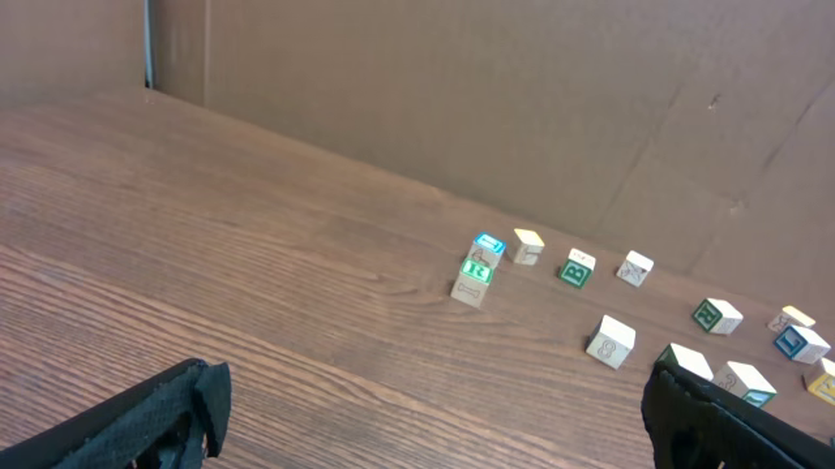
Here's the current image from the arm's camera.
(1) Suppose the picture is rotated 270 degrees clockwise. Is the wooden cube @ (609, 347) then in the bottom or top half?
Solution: top
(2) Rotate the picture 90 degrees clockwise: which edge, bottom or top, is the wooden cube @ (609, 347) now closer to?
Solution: bottom
